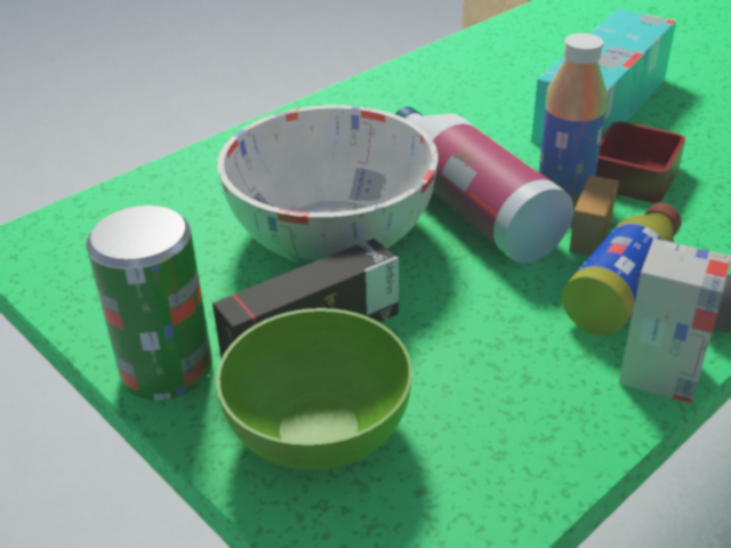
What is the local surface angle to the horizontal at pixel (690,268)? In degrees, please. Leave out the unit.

0

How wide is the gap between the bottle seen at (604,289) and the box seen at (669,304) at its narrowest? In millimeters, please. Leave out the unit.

7

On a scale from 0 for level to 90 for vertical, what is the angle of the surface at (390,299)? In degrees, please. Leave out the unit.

90

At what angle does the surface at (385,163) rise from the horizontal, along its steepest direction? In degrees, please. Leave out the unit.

61

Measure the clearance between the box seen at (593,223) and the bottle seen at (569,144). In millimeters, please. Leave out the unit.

11

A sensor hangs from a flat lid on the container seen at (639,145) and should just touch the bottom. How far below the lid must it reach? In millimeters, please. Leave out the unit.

28

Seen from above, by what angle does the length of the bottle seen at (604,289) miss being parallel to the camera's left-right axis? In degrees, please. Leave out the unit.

54

